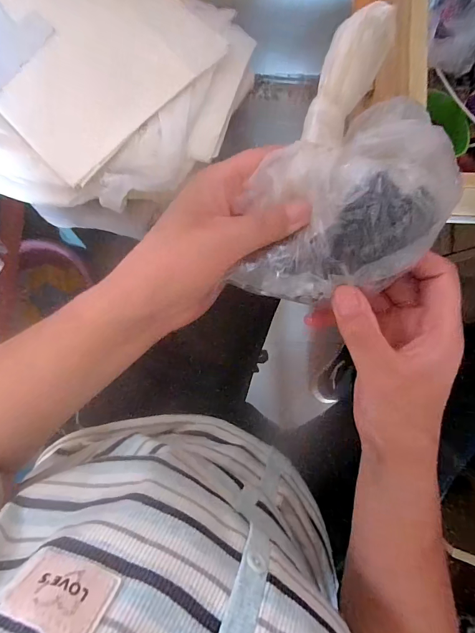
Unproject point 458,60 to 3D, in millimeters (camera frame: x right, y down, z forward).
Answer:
(245, -284, 407)

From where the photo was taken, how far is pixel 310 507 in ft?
1.296

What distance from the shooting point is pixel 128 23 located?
510 millimetres

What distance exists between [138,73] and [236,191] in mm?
419

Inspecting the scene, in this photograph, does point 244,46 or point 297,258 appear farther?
point 244,46

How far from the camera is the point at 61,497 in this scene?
0.233m

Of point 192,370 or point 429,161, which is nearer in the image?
point 429,161

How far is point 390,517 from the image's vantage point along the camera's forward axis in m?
0.237

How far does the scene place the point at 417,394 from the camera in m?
0.210

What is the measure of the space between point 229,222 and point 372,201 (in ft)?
0.247

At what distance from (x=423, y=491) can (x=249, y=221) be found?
0.194 metres

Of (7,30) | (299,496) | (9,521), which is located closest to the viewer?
(9,521)

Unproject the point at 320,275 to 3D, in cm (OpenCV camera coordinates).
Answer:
(4.4, -2.2, 19.6)

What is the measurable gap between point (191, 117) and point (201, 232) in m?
0.358

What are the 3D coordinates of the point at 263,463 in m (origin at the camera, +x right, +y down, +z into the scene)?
(0.027, 0.150, 0.388)

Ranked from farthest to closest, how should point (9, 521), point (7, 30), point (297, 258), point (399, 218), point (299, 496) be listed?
point (7, 30), point (299, 496), point (9, 521), point (297, 258), point (399, 218)

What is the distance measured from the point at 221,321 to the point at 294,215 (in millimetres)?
296

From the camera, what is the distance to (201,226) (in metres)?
0.204

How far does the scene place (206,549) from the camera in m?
0.203

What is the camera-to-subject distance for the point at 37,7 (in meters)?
0.487

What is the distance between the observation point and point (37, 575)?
0.554 ft

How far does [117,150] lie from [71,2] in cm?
21.2
